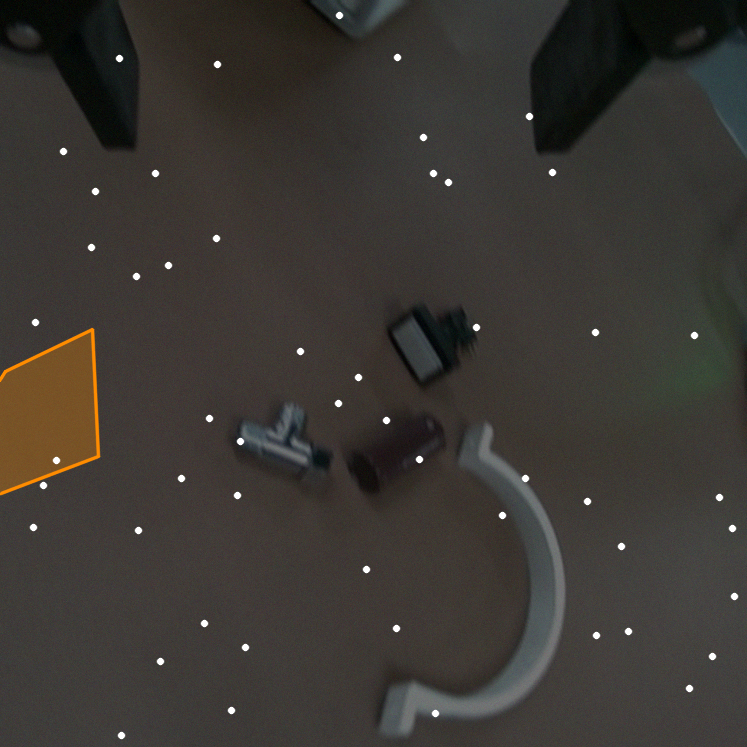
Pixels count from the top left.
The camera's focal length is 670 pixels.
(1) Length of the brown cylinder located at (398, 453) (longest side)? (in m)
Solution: 0.068 m
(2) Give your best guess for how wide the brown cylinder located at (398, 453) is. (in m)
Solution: 0.025 m
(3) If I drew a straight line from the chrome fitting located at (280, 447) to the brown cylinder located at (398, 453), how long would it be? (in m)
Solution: 0.076 m
